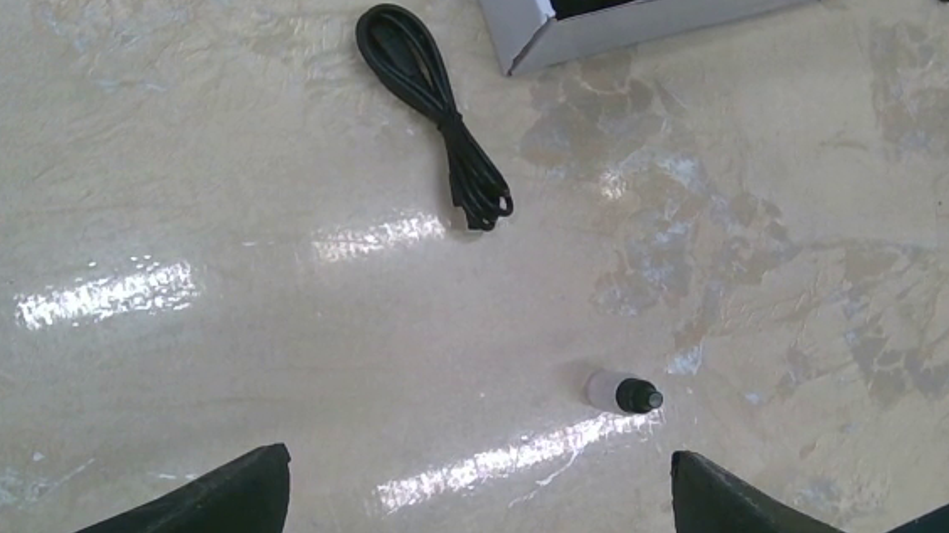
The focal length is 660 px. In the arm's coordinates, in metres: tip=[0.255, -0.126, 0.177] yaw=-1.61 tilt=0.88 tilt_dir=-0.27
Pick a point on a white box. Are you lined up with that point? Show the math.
White box: pixel (530, 41)
Going straight down, the gripper lands at: (396, 403)
Error right in the image ≈ 0.052 m
Error up in the image ≈ 0.158 m
Image right, in the arm's axes = (cos(yaw), sin(yaw)) = (cos(-1.61), sin(-1.61)) = (-0.039, -0.999)
Image up, in the arm's axes = (-sin(yaw), cos(yaw)) = (0.999, -0.039)
Move = error right × image right + error up × image up = 0.052 × (-0.039, -0.999) + 0.158 × (0.999, -0.039) = (0.156, -0.058) m
Target = tip + move = (0.255, -0.126) + (0.156, -0.058) = (0.411, -0.184) m
Distance to move = √(0.156² + (-0.058)²) = 0.166 m
Lined up (within 0.02 m)? 0.166 ≥ 0.02, so no
